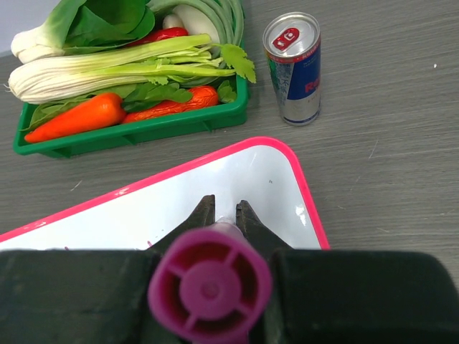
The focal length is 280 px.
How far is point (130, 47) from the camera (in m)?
0.37
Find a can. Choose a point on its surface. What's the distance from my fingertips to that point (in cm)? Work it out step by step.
Where the fingertips would meet: pixel (225, 205), depth: about 14.9 cm
Can: pixel (292, 35), depth: about 25.3 cm
Ahead = object depth - fingertip depth = 25.3 - 14.9 = 10.4 cm
Right of the fingertips: about 5.9 cm
Down from the fingertips: about -14.1 cm
Distance = sqrt(ahead^2 + right^2 + down^2) = sqrt(10.4^2 + 5.9^2 + (-14.1)^2) = 18.5 cm
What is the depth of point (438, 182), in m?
0.30
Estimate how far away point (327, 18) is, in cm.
40.9
